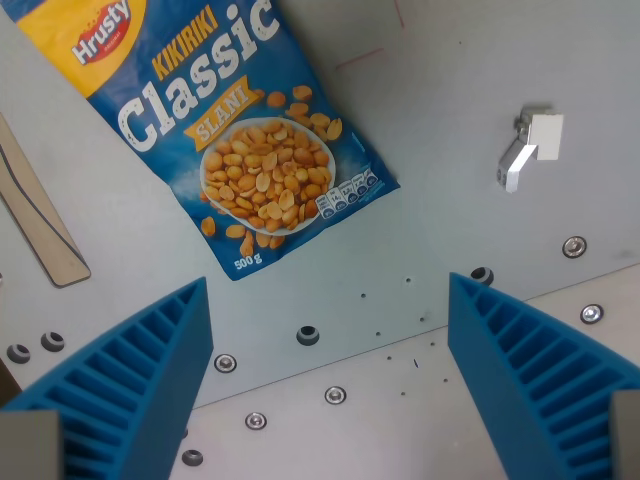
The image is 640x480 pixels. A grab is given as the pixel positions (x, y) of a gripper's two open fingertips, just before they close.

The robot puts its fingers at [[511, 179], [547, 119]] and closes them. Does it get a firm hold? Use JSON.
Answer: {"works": false, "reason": "too_narrow"}

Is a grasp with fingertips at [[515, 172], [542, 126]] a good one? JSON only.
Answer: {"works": false, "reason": "too_narrow"}

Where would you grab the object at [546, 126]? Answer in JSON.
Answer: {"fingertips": [[494, 141], [564, 158]]}

